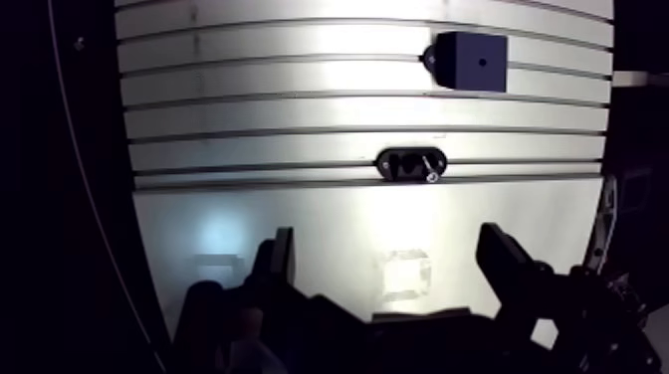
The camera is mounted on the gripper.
Operator: need distance point 607,174 to point 431,176
I need it in centimetres. Use a full sentence.
Robot: Point 607,174 and point 431,176 sit about 38 cm from each other.
Operator: Find the real distance, not the image one, between the small black holder seen at 397,164 and the dark blue block seen at 469,74. I need it in centimetres. Use a full sentence.
Robot: A straight line from the small black holder seen at 397,164 to the dark blue block seen at 469,74 would be 16 cm long.
Operator: ok so the dark blue block seen at 469,74 and the small black holder seen at 397,164, which one is further away from the camera in this shot
Use a full sentence.
Robot: Between the dark blue block seen at 469,74 and the small black holder seen at 397,164, the more distant from the lens is the small black holder.
Operator: Give the depth of point 428,137 relative to the camera. I need it in centimetres. Use a full sentence.
Robot: The distance between the lens and point 428,137 is 53 cm.
